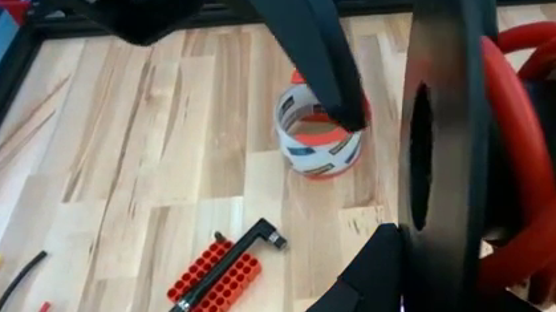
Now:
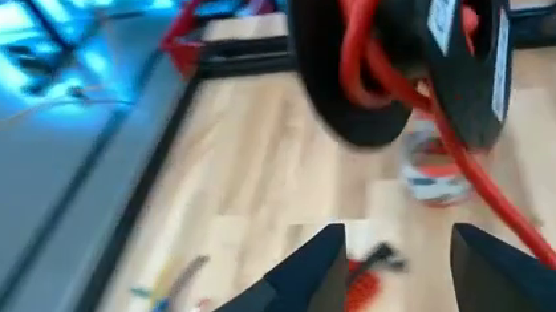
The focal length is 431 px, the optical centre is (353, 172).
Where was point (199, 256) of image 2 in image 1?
[39, 253]
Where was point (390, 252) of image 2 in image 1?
[272, 231]
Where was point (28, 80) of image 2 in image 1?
out of view
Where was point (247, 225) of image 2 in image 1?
[100, 211]
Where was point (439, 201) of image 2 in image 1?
[321, 172]
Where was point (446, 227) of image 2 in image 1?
[329, 200]
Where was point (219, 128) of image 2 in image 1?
[62, 98]
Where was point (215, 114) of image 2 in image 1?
[57, 82]
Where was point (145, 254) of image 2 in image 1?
out of view
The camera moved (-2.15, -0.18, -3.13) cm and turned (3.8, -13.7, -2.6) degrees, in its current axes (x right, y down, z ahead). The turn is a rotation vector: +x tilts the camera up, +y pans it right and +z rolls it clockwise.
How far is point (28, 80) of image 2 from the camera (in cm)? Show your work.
In image 1: out of view, so can't triangulate
Depth ≈ 247.6 cm
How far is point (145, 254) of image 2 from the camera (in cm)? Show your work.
In image 1: out of view, so can't triangulate
Depth ≈ 47.1 cm
